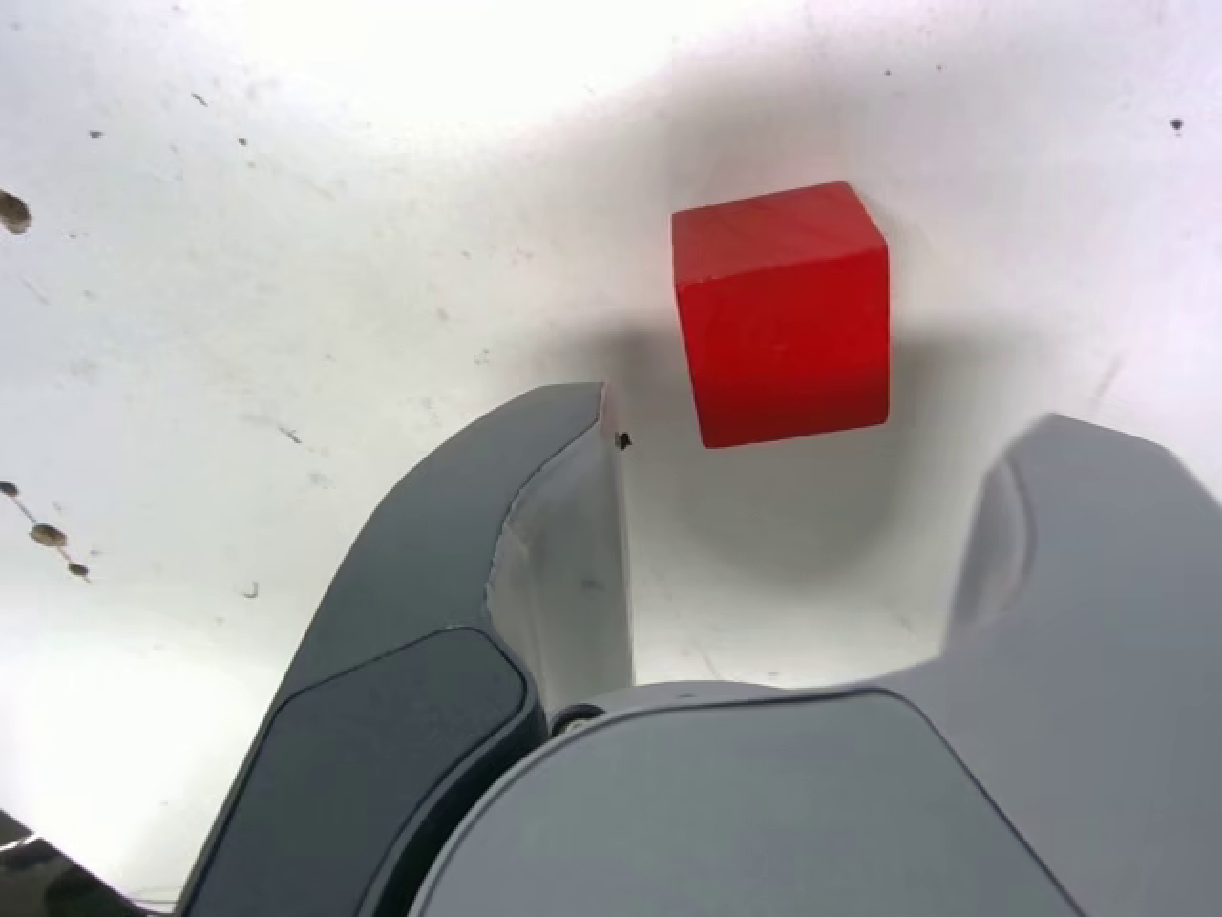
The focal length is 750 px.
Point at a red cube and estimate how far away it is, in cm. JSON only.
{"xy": [783, 308], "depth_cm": 14.0}
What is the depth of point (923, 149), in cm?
16.1
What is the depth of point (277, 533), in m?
0.242
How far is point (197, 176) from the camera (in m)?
0.172
